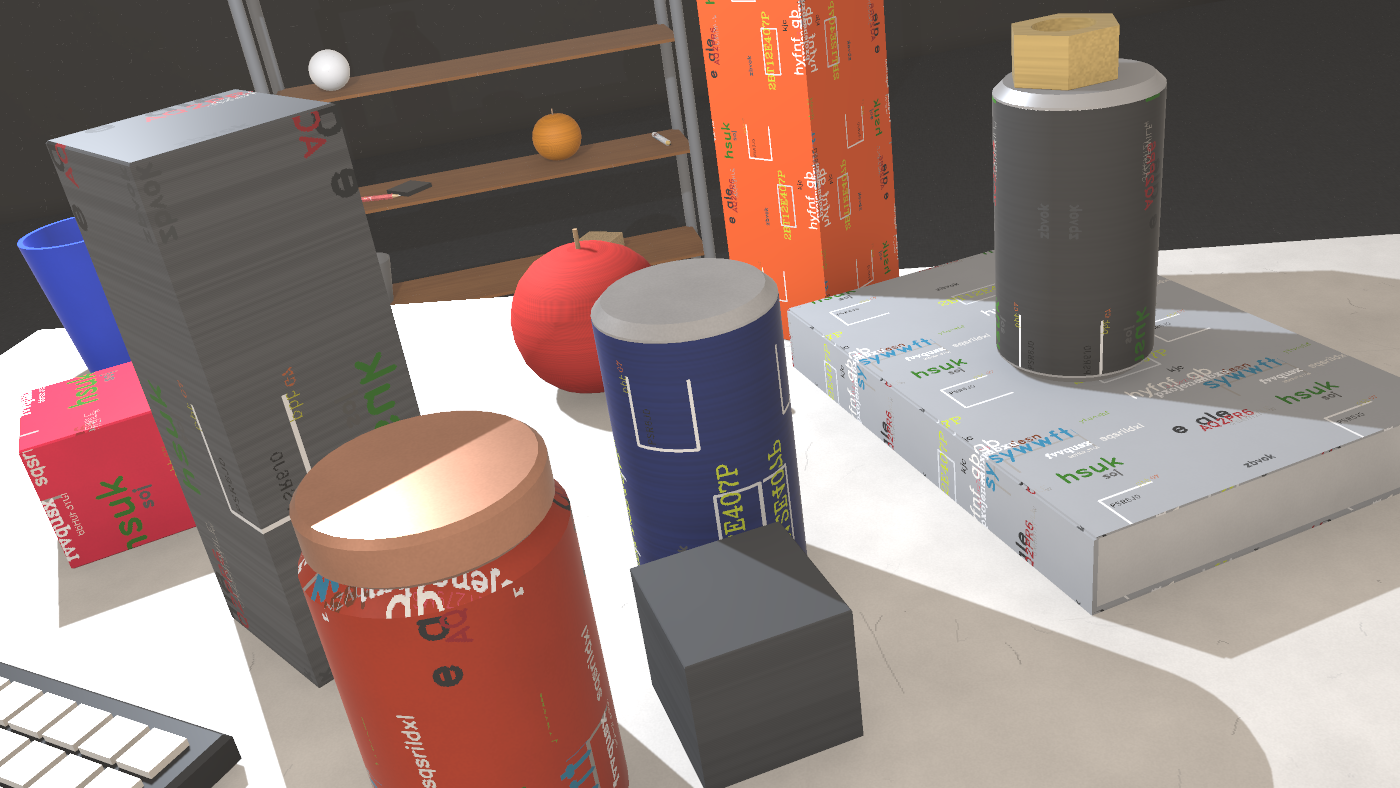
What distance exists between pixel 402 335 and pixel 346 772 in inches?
14.92

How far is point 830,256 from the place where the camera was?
60.8 centimetres

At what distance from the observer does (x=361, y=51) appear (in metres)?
3.639

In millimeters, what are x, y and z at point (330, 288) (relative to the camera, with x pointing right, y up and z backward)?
(-125, 36, -396)

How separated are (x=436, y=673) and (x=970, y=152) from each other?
9.433 feet

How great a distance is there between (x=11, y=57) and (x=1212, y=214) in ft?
10.868

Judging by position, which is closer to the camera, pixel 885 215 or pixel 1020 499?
pixel 1020 499

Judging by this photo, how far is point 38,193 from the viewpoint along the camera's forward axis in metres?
3.617

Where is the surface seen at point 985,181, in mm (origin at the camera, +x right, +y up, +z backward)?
(676, 503, -2765)

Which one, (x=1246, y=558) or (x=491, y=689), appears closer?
(x=491, y=689)

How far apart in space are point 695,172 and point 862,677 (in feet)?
5.401

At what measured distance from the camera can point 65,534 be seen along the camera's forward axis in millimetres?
523

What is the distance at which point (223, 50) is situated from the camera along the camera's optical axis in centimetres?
355.5

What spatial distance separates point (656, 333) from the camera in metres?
0.381

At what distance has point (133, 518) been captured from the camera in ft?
1.752

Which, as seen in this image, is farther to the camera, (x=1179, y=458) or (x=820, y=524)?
(x=820, y=524)

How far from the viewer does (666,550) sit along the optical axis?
1.387ft

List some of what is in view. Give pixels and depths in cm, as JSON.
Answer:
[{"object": "block", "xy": [749, 654], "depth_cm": 34.4}, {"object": "box", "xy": [243, 320], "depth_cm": 37.7}]
